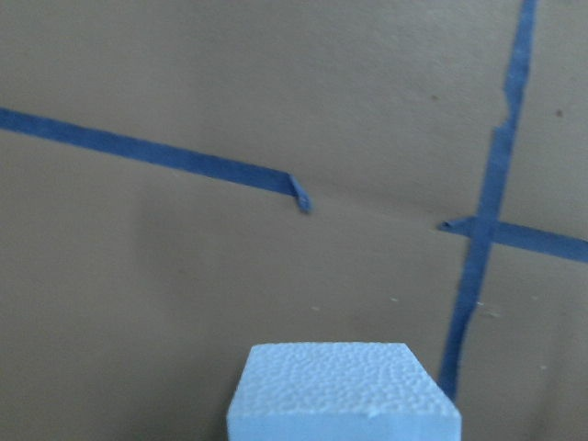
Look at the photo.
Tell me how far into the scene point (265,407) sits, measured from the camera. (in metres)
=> 0.105 m
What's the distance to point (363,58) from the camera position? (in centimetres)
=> 18.9 cm
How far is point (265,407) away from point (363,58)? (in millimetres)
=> 150 mm
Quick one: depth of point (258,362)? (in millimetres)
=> 133 mm
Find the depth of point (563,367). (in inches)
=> 7.4 in
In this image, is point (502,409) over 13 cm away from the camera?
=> Yep
